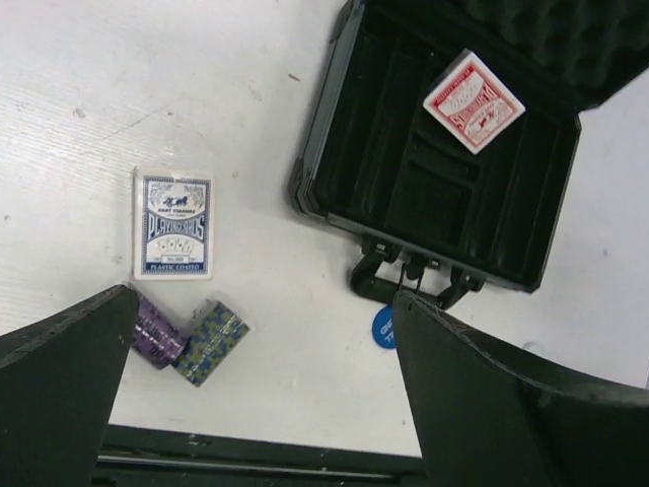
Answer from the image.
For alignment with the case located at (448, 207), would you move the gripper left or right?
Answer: Right, that's it.
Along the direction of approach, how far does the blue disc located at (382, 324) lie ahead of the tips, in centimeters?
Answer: Around 16 centimeters forward.
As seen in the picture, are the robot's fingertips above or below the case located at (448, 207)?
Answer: In the picture, the robot's fingertips are below the case located at (448, 207).
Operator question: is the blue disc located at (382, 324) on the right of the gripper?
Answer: yes
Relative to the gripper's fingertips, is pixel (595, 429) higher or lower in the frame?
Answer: Pixel (595, 429) is lower in the frame.
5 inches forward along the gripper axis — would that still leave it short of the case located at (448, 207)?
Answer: yes
